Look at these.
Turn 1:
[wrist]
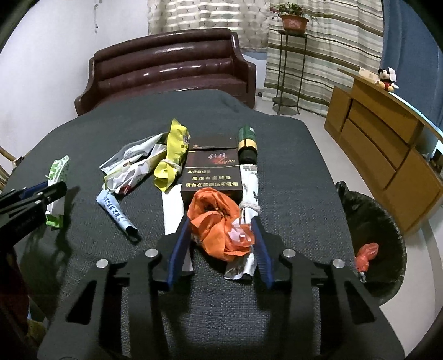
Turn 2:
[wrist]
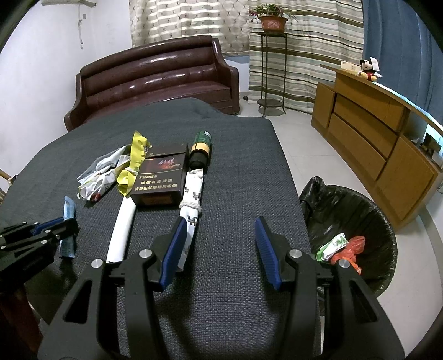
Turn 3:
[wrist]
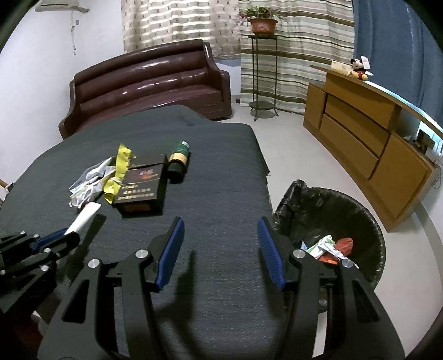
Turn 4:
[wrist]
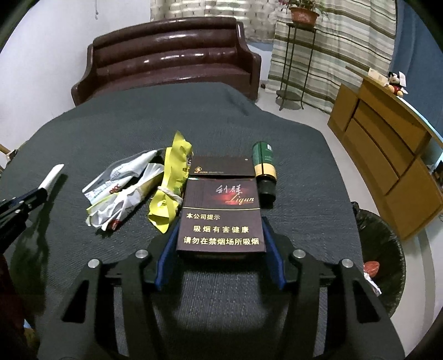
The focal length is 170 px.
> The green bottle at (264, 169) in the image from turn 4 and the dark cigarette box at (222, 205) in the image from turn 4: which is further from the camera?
The green bottle
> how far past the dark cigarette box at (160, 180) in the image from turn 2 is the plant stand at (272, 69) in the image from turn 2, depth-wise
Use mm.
About 1400mm
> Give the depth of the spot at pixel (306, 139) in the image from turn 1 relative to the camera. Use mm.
About 237mm
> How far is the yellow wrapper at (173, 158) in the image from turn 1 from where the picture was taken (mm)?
About 183mm
